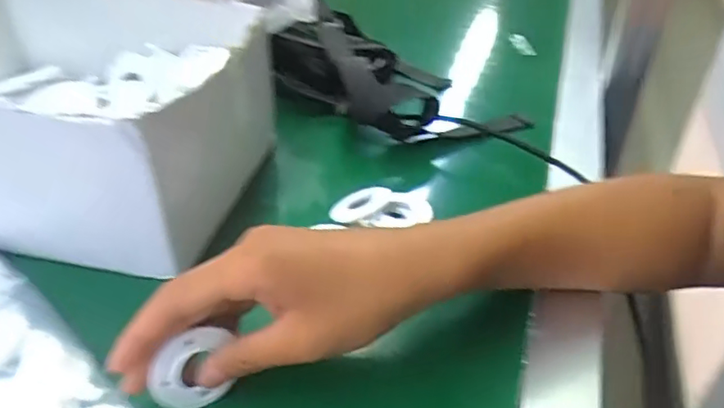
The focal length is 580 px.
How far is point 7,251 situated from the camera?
372mm

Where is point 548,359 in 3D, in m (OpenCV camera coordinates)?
(0.116, 0.097, 0.359)

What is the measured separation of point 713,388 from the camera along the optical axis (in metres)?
1.168

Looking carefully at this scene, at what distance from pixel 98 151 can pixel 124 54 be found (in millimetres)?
159

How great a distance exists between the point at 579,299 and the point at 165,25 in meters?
0.374

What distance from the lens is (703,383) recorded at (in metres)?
1.171

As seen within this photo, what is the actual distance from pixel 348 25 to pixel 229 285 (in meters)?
0.451

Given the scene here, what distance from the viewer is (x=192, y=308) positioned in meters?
0.259

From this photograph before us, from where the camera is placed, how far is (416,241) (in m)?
0.280

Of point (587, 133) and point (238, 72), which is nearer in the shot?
point (238, 72)

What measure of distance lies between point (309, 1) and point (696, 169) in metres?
1.296

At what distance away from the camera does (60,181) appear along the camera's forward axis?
36.4 centimetres

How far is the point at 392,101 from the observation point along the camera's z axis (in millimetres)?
495

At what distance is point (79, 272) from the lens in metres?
0.370

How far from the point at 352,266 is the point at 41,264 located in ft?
0.750

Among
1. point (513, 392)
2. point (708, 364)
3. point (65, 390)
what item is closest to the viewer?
point (65, 390)

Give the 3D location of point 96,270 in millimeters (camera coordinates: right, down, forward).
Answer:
(-171, 43, 369)

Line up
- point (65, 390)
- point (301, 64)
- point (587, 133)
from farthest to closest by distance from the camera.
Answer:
point (587, 133) > point (301, 64) > point (65, 390)

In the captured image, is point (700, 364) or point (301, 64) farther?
point (700, 364)

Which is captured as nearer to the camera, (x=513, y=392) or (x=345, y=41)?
(x=513, y=392)

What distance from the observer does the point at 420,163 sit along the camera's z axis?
20.86 inches

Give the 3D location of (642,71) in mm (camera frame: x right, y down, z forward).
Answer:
(308, -145, 632)

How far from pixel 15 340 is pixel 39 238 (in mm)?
106
